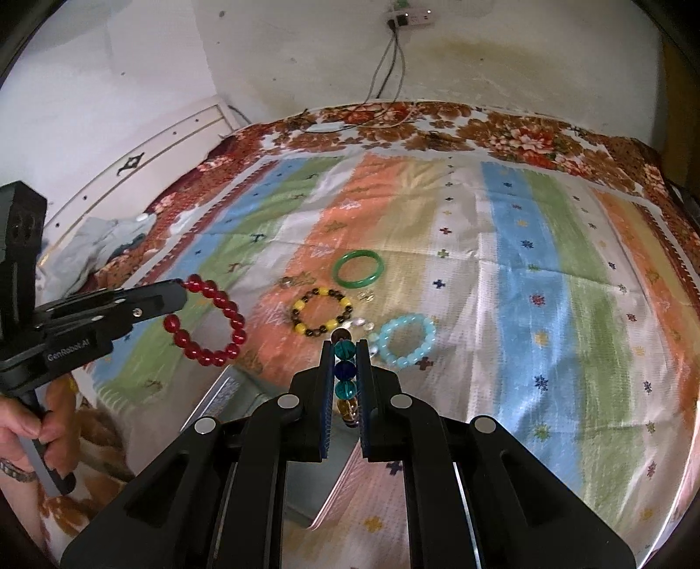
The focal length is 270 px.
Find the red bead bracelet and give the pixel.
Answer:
[206,322]

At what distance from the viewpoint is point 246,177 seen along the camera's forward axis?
74.5 cm

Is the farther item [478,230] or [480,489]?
[478,230]

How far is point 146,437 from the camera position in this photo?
22.2 centimetres

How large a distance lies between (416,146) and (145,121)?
108.2 centimetres

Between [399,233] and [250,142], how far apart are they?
88.1 centimetres

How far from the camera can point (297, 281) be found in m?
0.392

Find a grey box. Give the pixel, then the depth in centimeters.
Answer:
(245, 394), 24.7 centimeters

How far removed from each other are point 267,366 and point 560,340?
359 millimetres

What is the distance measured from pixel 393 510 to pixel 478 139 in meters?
0.902

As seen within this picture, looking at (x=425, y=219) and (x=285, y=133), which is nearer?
(x=425, y=219)

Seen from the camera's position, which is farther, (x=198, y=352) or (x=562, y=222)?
(x=562, y=222)

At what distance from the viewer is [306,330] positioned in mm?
321

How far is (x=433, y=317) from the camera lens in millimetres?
311

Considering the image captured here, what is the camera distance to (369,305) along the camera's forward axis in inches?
13.34

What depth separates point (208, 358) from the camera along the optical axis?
173mm

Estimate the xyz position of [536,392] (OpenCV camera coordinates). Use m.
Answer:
(0.198, 0.112, 0.218)

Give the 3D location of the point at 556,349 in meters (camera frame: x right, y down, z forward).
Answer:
(0.249, 0.074, 0.245)

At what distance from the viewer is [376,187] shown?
1.814ft
